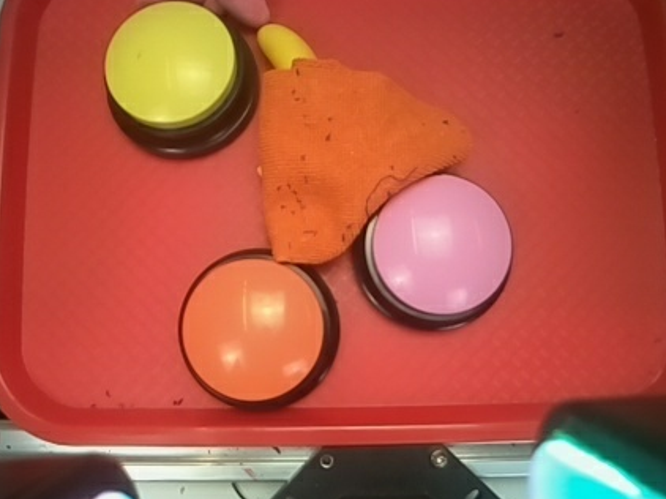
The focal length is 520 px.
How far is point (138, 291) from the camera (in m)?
0.305
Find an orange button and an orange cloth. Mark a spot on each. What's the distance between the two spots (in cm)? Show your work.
Orange button: pixel (256, 329), depth ≈ 27.0 cm
Orange cloth: pixel (335, 158), depth ≈ 26.9 cm
Difference in the image plane ≈ 9.7 cm
Depth difference = 27.0 − 26.9 = 0.1 cm
Distance = √(difference in the image plane² + depth difference²) = √(9.7² + 0.1²) = 9.7 cm
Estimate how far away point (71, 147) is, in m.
0.311
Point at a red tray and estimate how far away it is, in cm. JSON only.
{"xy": [587, 119], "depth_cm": 31.5}
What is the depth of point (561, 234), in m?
0.309
